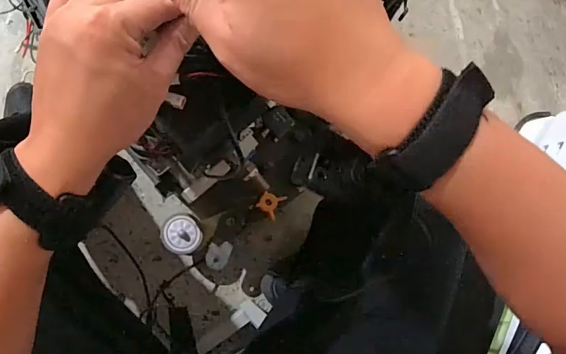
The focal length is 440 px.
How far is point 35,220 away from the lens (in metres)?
0.742

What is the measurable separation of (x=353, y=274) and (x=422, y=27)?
0.673 metres

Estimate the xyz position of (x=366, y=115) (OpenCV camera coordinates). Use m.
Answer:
(0.035, -0.026, 0.181)

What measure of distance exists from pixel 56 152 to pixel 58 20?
2.62 inches

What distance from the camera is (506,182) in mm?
176

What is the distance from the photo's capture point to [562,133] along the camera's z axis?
86.3 centimetres

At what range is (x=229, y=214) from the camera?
80.1cm

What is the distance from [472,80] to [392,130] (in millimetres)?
44

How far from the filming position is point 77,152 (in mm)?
197

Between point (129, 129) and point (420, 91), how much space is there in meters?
0.145

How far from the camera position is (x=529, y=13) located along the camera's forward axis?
3.918 ft

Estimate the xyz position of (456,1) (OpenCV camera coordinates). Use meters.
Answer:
(0.503, -0.481, 1.097)

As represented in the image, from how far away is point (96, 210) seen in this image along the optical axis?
30.89 inches

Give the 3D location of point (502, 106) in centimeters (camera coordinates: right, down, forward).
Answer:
(61.0, -17.3, 108.9)

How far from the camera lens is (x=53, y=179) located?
0.198 metres

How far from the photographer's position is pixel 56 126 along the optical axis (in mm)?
192
